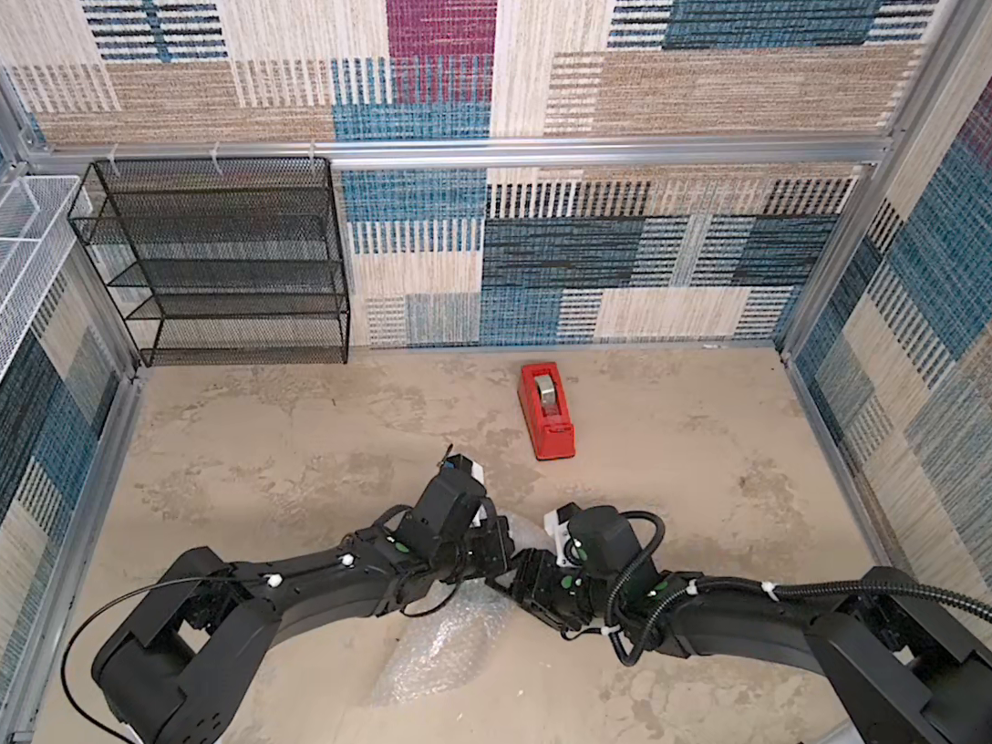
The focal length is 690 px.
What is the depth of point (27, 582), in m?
0.962
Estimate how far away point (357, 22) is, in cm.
83.6
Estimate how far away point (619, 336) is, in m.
1.273
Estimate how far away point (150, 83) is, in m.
0.890
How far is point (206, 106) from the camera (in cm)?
91.4
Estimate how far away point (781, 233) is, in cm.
109.9
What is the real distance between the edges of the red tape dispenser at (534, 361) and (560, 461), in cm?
16.5
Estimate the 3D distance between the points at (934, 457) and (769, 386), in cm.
29.7
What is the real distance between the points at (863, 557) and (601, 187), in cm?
65.3
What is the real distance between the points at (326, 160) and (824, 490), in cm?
87.9
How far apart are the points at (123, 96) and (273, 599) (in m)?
0.730
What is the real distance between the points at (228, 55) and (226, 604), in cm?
69.0
